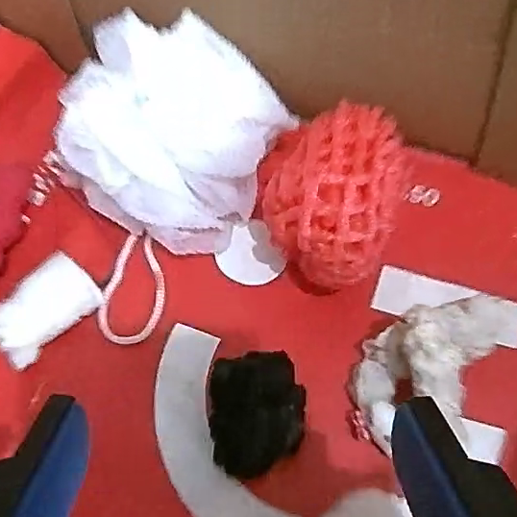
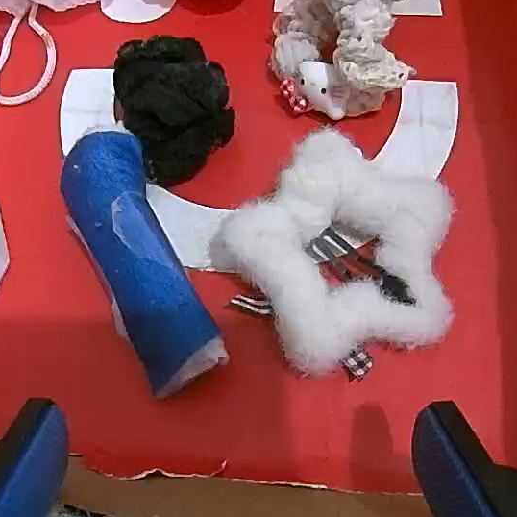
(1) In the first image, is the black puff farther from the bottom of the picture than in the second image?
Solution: no
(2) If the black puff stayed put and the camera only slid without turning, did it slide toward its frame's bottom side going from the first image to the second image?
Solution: yes
